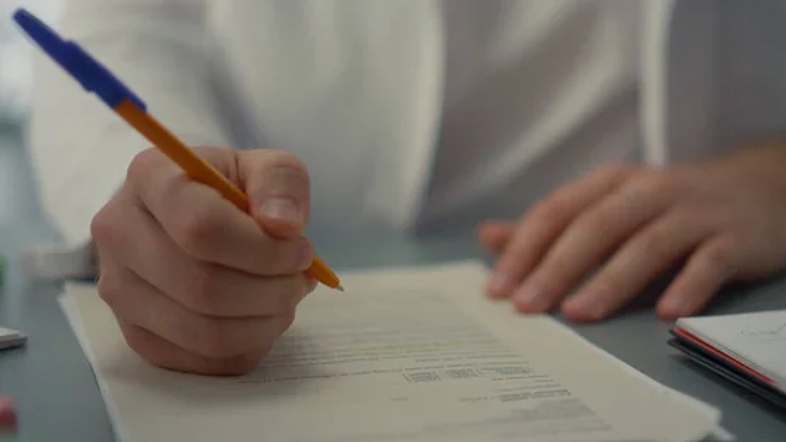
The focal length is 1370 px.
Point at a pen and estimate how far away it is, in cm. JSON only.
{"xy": [143, 121], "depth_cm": 47.7}
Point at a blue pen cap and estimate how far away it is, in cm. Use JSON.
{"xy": [77, 62], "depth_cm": 46.7}
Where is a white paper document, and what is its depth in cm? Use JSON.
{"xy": [391, 386], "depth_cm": 50.8}
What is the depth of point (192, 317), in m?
0.505
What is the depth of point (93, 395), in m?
0.509
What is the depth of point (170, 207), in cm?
49.7
